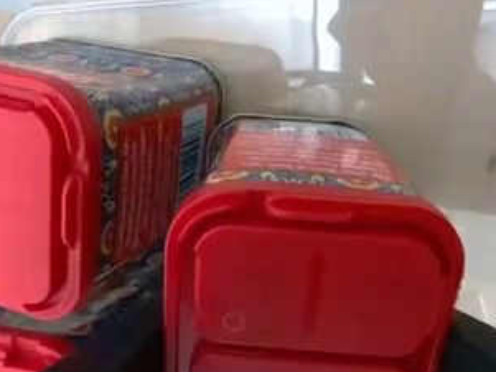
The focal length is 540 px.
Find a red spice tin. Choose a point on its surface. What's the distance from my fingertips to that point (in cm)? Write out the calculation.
Where the fingertips would meet: at (299, 325), depth ≈ 11.0 cm
Red spice tin: at (313, 341), depth ≈ 8.4 cm
Ahead = object depth − fingertip depth = 8.4 − 11.0 = -2.6 cm
Right of the fingertips ≈ 0.0 cm
Down from the fingertips ≈ -0.2 cm
Straight-line distance = √(ahead² + right² + down²) = √((-2.6)² + 0.0² + (-0.2)²) = 2.6 cm
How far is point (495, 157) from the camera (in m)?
0.147
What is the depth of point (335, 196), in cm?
7.8
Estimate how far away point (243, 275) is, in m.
0.081
